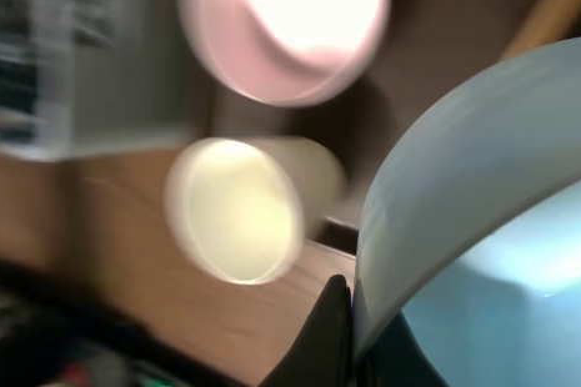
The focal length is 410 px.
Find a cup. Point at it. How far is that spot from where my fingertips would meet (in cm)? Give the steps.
Where the fingertips would meet: pixel (350, 309), depth ≈ 9.5 cm
Cup: pixel (253, 187), depth ≈ 20.4 cm
Ahead = object depth - fingertip depth = 20.4 - 9.5 = 10.9 cm
Right of the fingertips ≈ -4.9 cm
Down from the fingertips ≈ -2.1 cm
Straight-line distance = sqrt(ahead^2 + right^2 + down^2) = sqrt(10.9^2 + (-4.9)^2 + (-2.1)^2) = 12.1 cm
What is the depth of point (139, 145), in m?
0.292
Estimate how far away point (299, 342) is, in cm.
6.7
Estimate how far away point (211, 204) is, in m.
0.212
